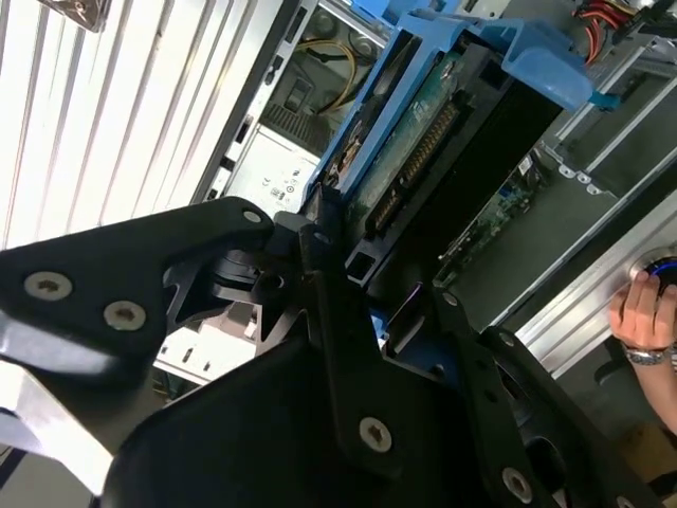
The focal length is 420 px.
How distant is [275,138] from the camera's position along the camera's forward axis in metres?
0.368

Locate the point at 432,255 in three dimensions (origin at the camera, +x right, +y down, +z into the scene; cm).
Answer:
(2.9, 0.1, 13.0)

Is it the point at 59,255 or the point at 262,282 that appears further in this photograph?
the point at 262,282

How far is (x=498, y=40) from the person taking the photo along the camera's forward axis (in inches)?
4.41

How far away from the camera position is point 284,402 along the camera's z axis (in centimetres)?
7.0

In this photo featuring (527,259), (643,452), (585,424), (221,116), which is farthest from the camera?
(643,452)

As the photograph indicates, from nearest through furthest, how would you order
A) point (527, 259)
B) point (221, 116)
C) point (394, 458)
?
point (394, 458)
point (527, 259)
point (221, 116)

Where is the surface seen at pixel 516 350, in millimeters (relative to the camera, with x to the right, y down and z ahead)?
(50, 27, 115)

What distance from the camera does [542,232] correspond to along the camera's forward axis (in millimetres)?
472

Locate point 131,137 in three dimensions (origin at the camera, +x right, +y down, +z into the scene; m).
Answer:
(-0.263, -0.148, 0.536)

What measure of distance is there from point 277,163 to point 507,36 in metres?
0.289

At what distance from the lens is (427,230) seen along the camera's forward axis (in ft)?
0.412

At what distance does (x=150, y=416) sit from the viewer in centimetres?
6.0

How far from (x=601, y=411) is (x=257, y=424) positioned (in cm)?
245.2

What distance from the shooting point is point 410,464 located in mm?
68

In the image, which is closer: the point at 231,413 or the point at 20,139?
the point at 231,413

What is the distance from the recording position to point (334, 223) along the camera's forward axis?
14.1 centimetres

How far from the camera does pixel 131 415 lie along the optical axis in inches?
2.48

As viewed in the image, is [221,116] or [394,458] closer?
[394,458]

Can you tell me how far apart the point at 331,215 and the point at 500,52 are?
0.231 feet

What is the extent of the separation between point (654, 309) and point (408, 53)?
0.588 meters

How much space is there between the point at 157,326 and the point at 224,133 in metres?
0.313

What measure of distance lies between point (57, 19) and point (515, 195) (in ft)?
1.904
